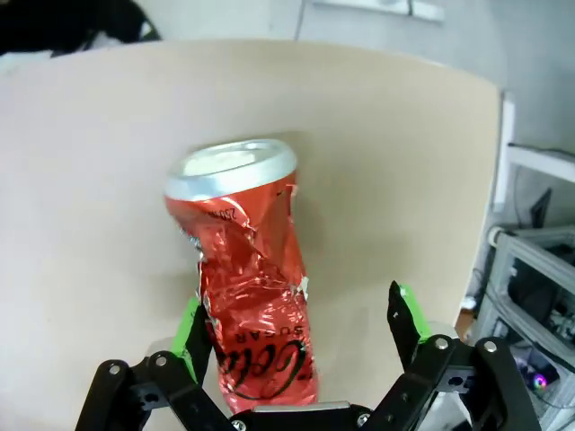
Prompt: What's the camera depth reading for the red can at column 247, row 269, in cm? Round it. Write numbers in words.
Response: eleven centimetres

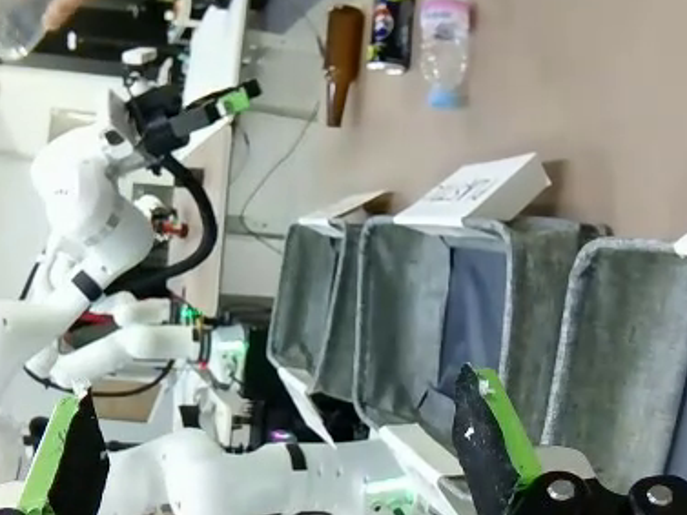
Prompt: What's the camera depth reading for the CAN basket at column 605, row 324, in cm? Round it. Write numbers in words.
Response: forty-two centimetres

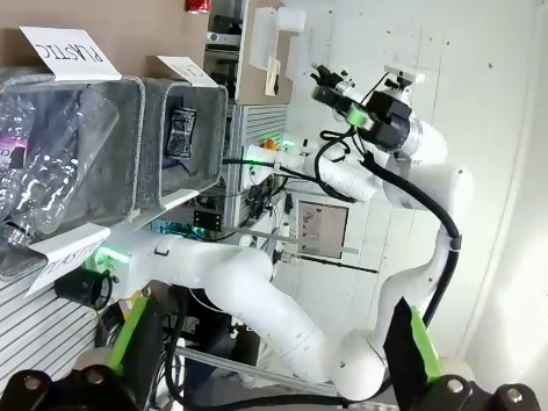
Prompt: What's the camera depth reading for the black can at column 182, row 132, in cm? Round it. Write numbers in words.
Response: eighty-seven centimetres

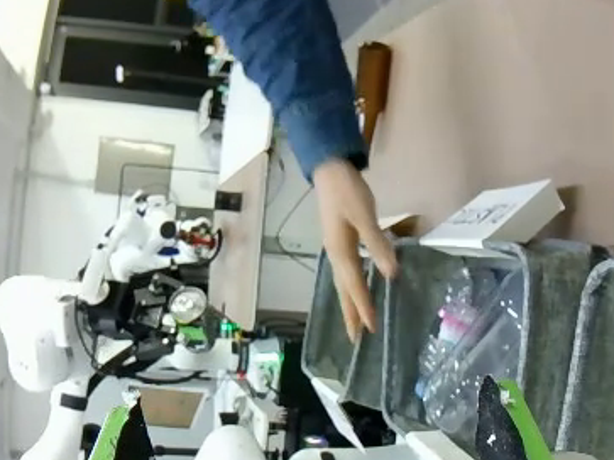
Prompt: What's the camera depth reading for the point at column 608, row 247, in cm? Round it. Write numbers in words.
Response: forty-eight centimetres

